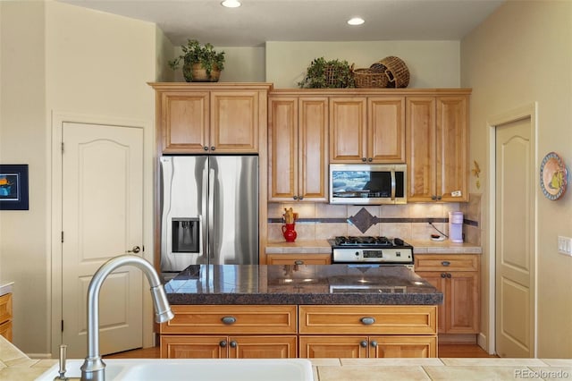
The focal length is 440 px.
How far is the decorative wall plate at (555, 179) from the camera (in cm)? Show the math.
Endpoints: (553, 151), (553, 200)
True span: about 32.0 cm
Span in pixels = 200 - 151 = 49 px
Distance from the camera = focal length * true span / span in pixels = 440 * 32.0 / 49 = 287.3 cm
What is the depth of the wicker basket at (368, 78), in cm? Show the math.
Endpoints: (353, 79), (388, 79)
True span: about 34.2 cm
Span in pixels = 388 - 353 = 35 px
Distance from the camera = focal length * true span / span in pixels = 440 * 34.2 / 35 = 429.9 cm
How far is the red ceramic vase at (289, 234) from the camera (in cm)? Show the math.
Endpoints: (289, 223), (289, 242)
True span: about 19.7 cm
Span in pixels = 242 - 223 = 19 px
Distance from the camera = focal length * true span / span in pixels = 440 * 19.7 / 19 = 456.2 cm
